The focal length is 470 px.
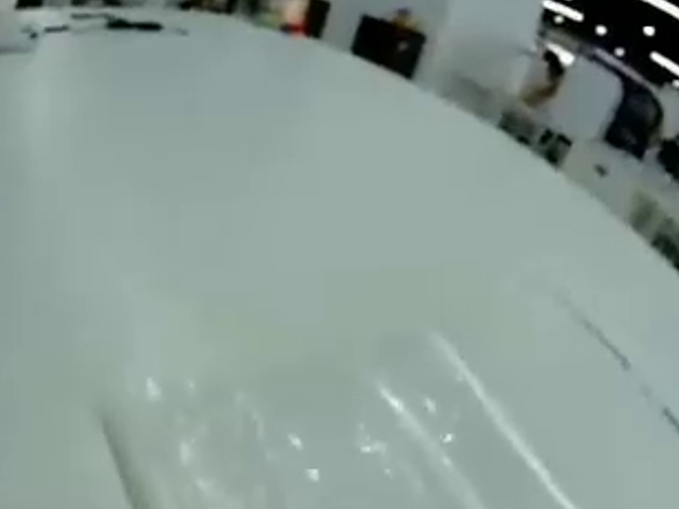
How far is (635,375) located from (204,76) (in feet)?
1.85

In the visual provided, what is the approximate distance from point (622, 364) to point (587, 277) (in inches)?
4.78

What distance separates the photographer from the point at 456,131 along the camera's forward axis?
2.235ft

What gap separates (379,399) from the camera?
227 millimetres

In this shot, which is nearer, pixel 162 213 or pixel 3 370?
pixel 3 370

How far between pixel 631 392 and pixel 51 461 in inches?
15.62

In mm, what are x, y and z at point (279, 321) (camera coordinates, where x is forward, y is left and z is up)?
(246, 32, -36)

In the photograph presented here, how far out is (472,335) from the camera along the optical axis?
0.29 meters

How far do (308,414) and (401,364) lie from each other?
0.226 feet

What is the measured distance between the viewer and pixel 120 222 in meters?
0.27

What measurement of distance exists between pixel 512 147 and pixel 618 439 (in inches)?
22.39

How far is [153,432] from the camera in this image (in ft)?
0.56

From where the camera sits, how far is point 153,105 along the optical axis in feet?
1.40

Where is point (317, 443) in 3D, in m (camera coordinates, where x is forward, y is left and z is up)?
(0.195, 0.008, -0.083)

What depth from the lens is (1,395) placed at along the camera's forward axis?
0.15 meters

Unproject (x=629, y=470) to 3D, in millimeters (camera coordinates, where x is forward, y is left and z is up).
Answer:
(249, -206, -133)

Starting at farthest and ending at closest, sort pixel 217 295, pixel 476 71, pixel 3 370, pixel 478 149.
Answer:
pixel 476 71 > pixel 478 149 > pixel 217 295 > pixel 3 370

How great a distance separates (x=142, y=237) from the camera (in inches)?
10.31

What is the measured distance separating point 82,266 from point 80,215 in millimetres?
50

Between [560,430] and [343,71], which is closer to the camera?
[560,430]

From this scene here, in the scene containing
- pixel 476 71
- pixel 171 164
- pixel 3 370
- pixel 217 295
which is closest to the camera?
pixel 3 370

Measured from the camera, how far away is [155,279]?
0.783 feet
